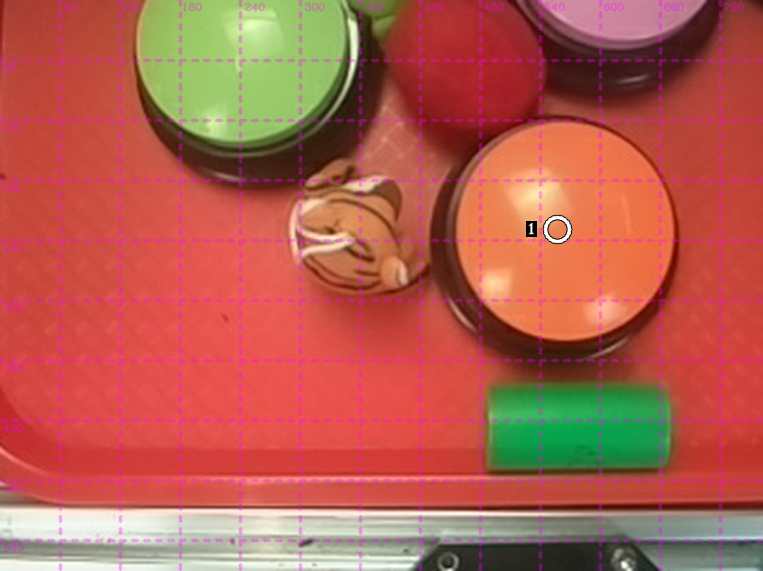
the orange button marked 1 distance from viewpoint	0.255 m.
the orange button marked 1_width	0.072 m.
